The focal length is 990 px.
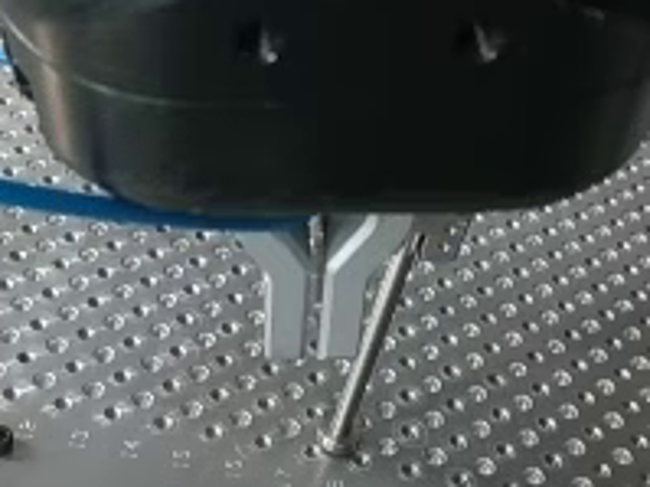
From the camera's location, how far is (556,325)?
0.485 metres

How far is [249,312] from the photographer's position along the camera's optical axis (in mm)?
445

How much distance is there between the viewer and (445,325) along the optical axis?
46.9cm

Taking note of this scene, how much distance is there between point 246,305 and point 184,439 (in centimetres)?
8.5

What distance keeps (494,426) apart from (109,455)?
0.538 ft

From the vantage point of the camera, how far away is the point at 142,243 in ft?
1.527

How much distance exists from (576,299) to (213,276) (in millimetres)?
182

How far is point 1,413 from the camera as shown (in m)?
0.370

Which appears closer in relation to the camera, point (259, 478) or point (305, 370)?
point (259, 478)

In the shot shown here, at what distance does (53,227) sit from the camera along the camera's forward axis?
0.460 meters

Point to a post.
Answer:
[367, 348]

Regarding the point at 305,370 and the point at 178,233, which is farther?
the point at 178,233

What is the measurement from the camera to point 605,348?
480mm

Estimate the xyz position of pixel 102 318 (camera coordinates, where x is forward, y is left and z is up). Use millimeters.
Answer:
(422, 96, -32)

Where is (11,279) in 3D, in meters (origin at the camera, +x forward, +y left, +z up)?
(0.428, 0.138, -0.016)

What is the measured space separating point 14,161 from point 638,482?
1.065 ft

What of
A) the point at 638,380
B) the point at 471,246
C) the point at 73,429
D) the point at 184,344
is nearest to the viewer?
the point at 73,429

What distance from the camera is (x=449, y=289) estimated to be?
49.1 cm
